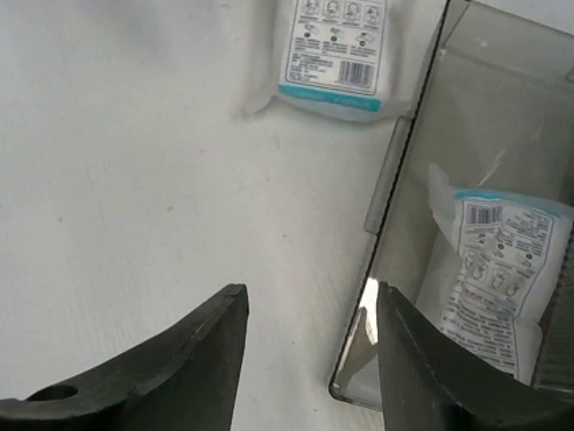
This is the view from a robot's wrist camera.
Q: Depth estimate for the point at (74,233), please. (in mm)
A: 333 mm.
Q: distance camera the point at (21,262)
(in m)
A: 0.328 m.
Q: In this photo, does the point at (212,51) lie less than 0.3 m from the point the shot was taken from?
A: No.
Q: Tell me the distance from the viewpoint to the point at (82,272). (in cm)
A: 32.7 cm.
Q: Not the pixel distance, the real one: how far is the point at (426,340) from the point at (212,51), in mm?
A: 304 mm.
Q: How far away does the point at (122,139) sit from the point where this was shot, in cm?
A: 34.7 cm.
